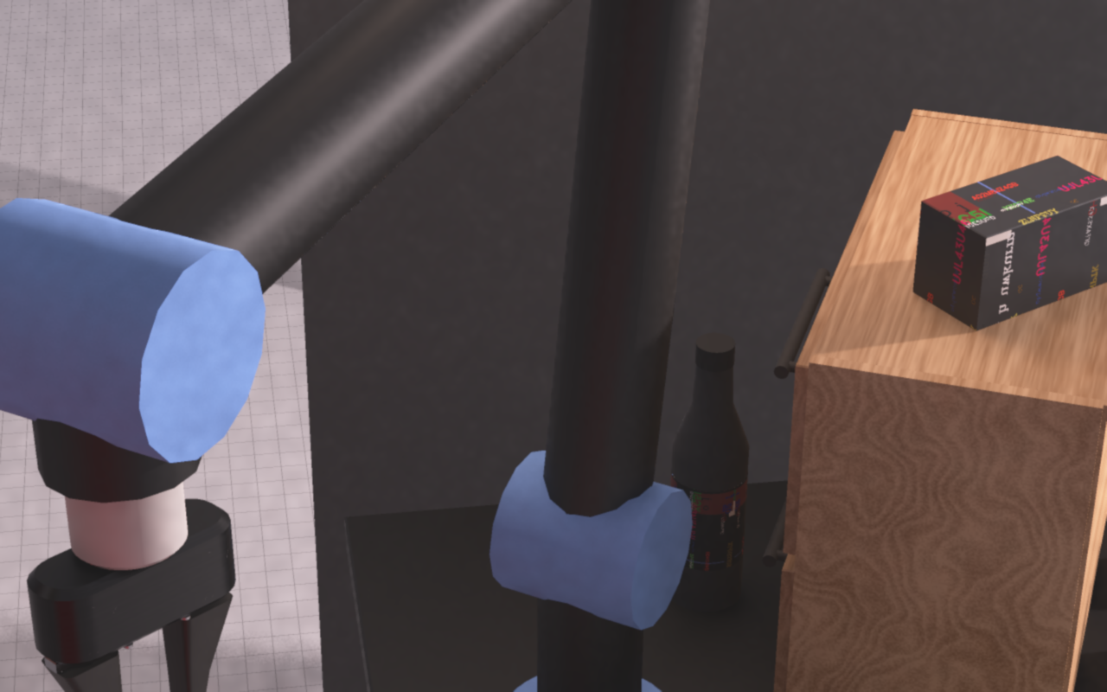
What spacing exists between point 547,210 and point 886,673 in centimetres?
74.2

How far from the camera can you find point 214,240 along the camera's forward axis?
44.59 inches

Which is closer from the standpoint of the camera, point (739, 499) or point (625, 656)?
point (625, 656)

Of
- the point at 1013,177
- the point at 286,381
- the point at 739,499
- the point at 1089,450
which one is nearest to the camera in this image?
the point at 1089,450

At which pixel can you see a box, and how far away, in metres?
[1013, 242], 1.635 metres

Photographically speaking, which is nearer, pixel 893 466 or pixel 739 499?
pixel 893 466

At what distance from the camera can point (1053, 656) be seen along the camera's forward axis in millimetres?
1674

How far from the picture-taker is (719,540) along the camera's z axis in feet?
6.303

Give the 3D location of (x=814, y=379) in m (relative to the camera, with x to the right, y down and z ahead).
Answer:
(0.172, 0.022, 1.621)

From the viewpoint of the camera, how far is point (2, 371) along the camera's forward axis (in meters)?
1.095

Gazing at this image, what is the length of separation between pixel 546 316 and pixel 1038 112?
1.679 ft

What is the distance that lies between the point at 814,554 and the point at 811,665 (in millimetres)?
96

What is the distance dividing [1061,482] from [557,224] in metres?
0.826

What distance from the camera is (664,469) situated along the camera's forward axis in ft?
8.195

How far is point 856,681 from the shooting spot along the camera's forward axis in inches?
68.22

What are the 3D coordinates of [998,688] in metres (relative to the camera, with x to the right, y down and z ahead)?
(0.308, 0.237, 1.700)

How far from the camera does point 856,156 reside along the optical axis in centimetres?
234.9

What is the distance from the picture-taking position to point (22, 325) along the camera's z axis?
108.1 cm
